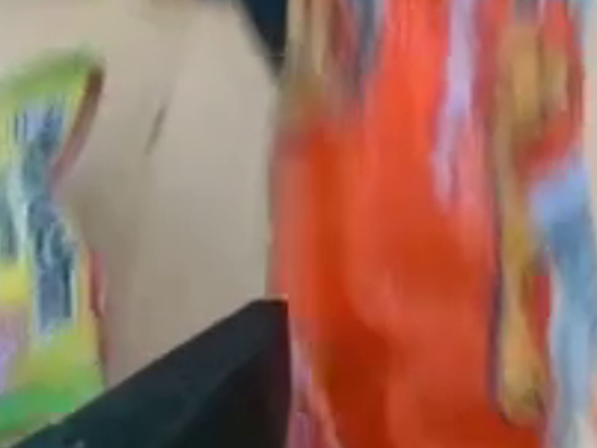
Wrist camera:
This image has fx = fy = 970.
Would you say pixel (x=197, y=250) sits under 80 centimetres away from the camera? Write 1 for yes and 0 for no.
1
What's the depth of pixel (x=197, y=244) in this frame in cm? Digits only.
39.3
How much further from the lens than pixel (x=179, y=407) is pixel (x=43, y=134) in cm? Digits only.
28.3
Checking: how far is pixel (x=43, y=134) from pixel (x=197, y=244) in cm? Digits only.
7.2
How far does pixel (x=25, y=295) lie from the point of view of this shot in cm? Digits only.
33.8
